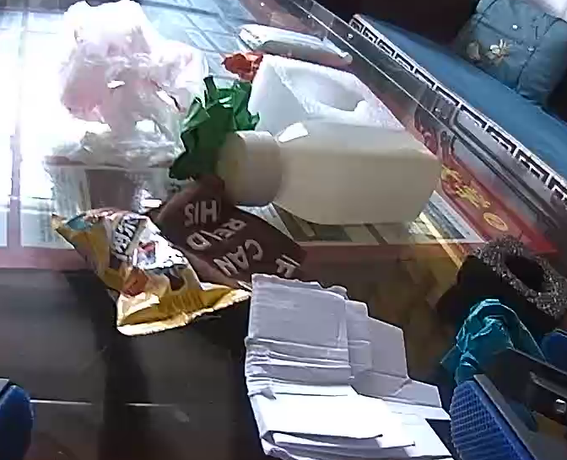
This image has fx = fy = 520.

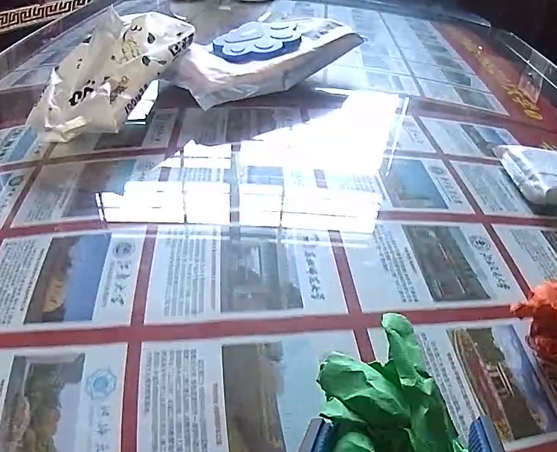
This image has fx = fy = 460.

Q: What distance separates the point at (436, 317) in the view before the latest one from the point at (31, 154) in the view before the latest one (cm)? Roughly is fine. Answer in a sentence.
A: A string stretched from the point at (436, 317) in the view before the latest one to the point at (31, 154) in the view before the latest one would measure 24 centimetres.
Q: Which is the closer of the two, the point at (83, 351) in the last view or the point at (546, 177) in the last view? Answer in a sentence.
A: Between the point at (83, 351) in the last view and the point at (546, 177) in the last view, the lens is nearest to the point at (83, 351) in the last view.
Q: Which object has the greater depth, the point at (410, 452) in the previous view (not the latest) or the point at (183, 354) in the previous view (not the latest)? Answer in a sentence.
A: Of the pair the point at (410, 452) in the previous view (not the latest) and the point at (183, 354) in the previous view (not the latest), the one farther out is the point at (183, 354) in the previous view (not the latest).
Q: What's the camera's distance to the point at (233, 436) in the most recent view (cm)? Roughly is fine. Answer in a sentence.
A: The estimated depth of the point at (233, 436) in the most recent view from the camera is 16 centimetres.
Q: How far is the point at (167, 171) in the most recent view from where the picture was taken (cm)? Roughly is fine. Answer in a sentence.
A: Measured from the camera, the point at (167, 171) in the most recent view is 31 centimetres away.
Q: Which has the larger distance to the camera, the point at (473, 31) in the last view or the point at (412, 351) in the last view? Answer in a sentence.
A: As for the point at (473, 31) in the last view and the point at (412, 351) in the last view, the farther away is the point at (473, 31) in the last view.
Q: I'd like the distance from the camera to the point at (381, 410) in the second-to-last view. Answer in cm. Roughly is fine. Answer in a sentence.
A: Seen from the camera, the point at (381, 410) in the second-to-last view lies at a depth of 18 centimetres.
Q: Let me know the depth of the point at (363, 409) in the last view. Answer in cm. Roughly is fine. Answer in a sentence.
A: Seen from the camera, the point at (363, 409) in the last view lies at a depth of 11 centimetres.
